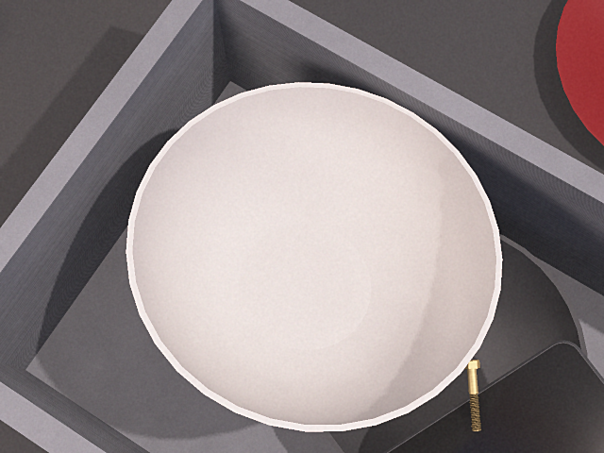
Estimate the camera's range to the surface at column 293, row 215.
46.9 centimetres
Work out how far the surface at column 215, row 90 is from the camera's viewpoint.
53.3 centimetres
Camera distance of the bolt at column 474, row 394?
41.5 centimetres
